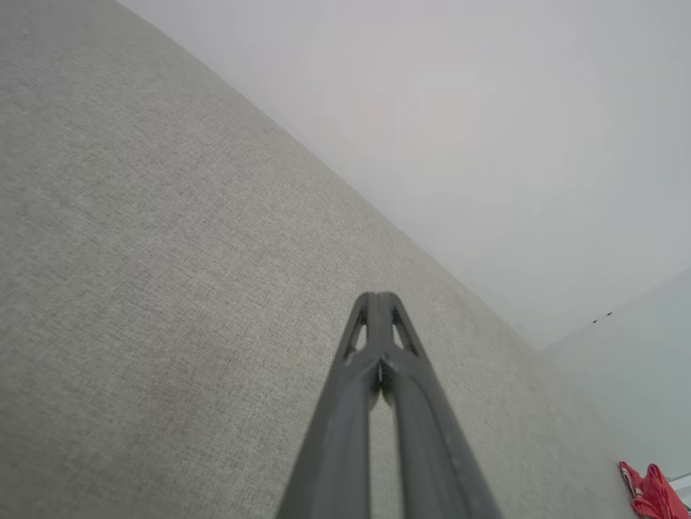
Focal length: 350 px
Please report the distance between the lens and the point at (83, 262).
Answer: 185 mm
The garment at (652, 493) vs the point at (85, 217): how much deeper into the scene is the first?
Answer: 240 mm
Which of the point at (493, 291) and the point at (356, 169) is the camera farther from?
Answer: The point at (493, 291)
Which of the point at (12, 320) and the point at (250, 225) is at the greater distance from the camera?
Answer: The point at (250, 225)
Say the depth of the point at (273, 476).
Answer: 183 mm
distance from the point at (356, 169) to the point at (250, 225)?
Answer: 386 mm
